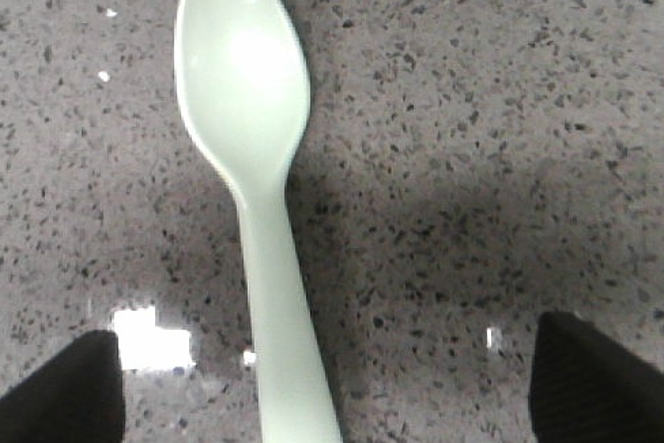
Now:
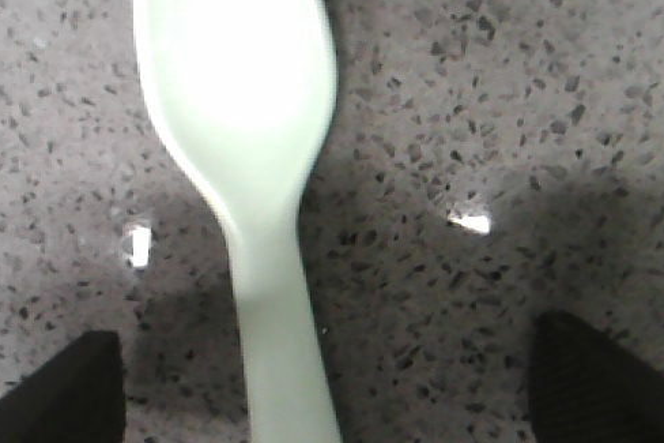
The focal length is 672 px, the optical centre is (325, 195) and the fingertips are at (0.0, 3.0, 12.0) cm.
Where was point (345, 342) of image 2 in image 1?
[321, 286]
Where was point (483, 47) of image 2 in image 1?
[408, 73]
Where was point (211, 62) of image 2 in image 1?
[225, 82]
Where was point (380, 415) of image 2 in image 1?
[348, 341]
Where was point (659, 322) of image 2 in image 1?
[542, 263]
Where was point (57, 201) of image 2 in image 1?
[113, 187]
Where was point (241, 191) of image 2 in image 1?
[246, 170]
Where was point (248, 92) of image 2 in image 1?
[250, 101]
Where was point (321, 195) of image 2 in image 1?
[301, 178]
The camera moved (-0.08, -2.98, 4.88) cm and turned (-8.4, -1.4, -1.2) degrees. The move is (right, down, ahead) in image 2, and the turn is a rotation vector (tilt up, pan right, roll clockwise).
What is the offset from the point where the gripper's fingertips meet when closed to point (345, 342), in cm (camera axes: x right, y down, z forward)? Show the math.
In image 1: (321, 286)
Lens distortion: small
Corrected for the turn = (321, 286) rotated by (8.4, 1.4, 1.2) degrees = (337, 187)
Parallax in y = 187 − 342 = -155 px
Pixels from centre = 187 − 195 = -8 px
Depth = (focal length × move down − pixels from centre × move ahead) / parallax = (672 × (-2.98) − (-8) × 4.88) / (-155) = (-2002.56 − (-39.04)) / (-155) = -1963.52 / (-155) = 12.7 cm
Right of the camera = (x − centre x) × depth / focal length = (345 − 325) × 12.7 / 672 = 0.4 cm
Down from the camera = (y − centre y) × depth / focal length = (342 − 195) × 12.7 / 672 = 2.8 cm
Offset = (right, down, depth) − fingertips = (0.4, 2.8, 12.7) − (0.0, 3.0, 12.0) = (0.4, -0.2, 0.7) cm
Would the fingertips close on that exact spot? maybe
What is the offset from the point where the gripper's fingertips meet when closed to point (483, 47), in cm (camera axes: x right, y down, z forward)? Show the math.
In image 1: (408, 73)
Lens distortion: small
Corrected for the turn = (408, 73) rotated by (8.4, 1.4, 1.2) degrees = (432, -31)
Parallax in y = -31 − 47 = -78 px
Pixels from centre = -31 − 195 = -226 px
Depth = (focal length × move down − pixels from centre × move ahead) / parallax = (672 × (-2.98) − (-226) × 4.88) / (-78) = (-2002.56 − (-1102.88)) / (-78) = -899.68 / (-78) = 11.5 cm
Right of the camera = (x − centre x) × depth / focal length = (483 − 325) × 11.5 / 672 = 2.7 cm
Down from the camera = (y − centre y) × depth / focal length = (47 − 195) × 11.5 / 672 = -2.5 cm
Offset = (right, down, depth) − fingertips = (2.7, -2.5, 11.5) − (0.0, 3.0, 12.0) = (2.7, -5.5, -0.5) cm
Would the fingertips close on that exact spot? no
